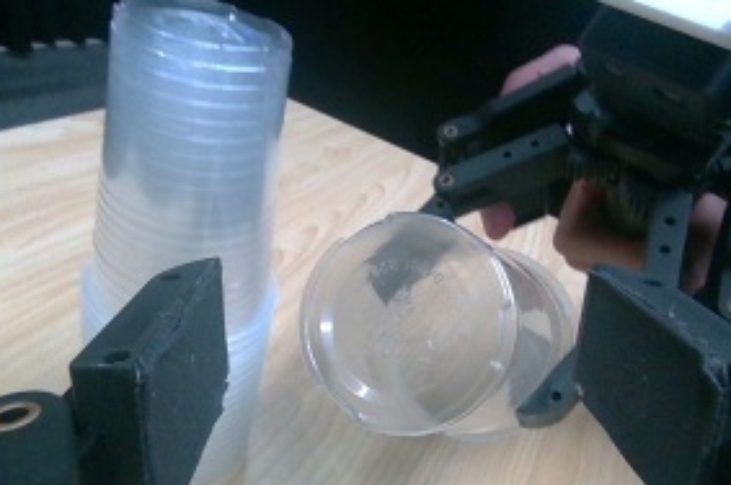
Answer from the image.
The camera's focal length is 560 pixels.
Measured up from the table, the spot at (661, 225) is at 16.3 cm.
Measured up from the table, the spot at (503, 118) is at 16.8 cm.
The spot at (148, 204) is 13.6 cm above the table.
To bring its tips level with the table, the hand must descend 15.6 cm.
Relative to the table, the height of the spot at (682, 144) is 18.3 cm.
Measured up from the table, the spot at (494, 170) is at 15.5 cm.
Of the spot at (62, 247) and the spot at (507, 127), the spot at (507, 127) is higher.
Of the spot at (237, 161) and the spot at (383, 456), the spot at (383, 456) is lower.
